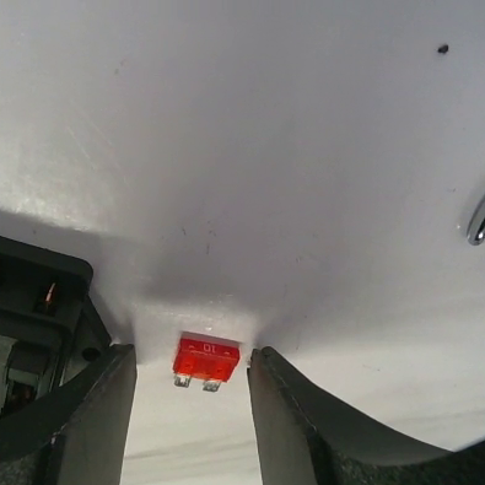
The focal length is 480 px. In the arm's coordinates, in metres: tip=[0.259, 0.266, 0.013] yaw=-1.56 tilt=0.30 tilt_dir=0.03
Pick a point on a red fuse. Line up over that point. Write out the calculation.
Red fuse: at (206, 361)
Where the gripper would land: (182, 356)
Gap right in the image ≈ 0.008 m
Gap up in the image ≈ -0.001 m
Image right, in the arm's axes = (cos(yaw), sin(yaw)) = (cos(-1.56), sin(-1.56)) = (0.011, -1.000)
Image up, in the arm's axes = (-sin(yaw), cos(yaw)) = (1.000, 0.011)
Move = gap right × image right + gap up × image up = 0.008 × (0.011, -1.000) + (-0.001) × (1.000, 0.011) = (-0.001, -0.008) m
New position = tip + move = (0.259, 0.266) + (-0.001, -0.008) = (0.258, 0.258) m
Length of the move = √((-0.001)² + (-0.008)²) = 0.008 m
Lined up before moving (within 0.02 m)? 0.008 < 0.02, so yes
